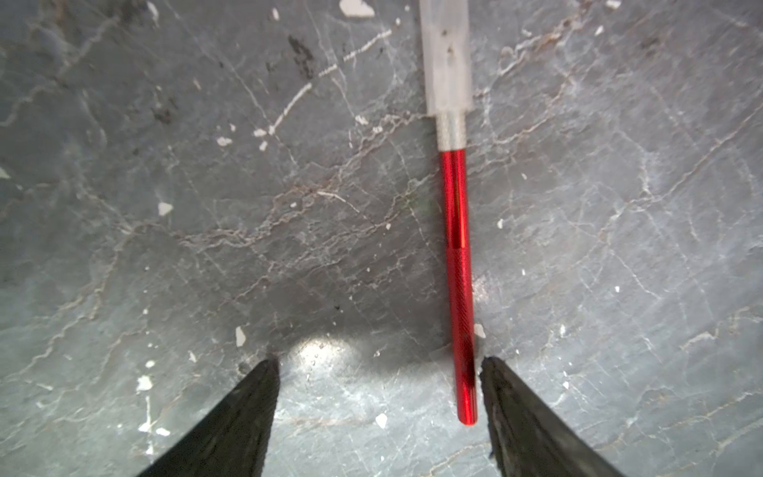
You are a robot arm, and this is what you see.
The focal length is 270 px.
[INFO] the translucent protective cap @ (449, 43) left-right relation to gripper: right
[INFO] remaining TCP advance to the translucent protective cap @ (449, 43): 2.4 centimeters
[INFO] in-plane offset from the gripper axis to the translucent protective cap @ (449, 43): 1.9 centimeters right; 9.7 centimeters up
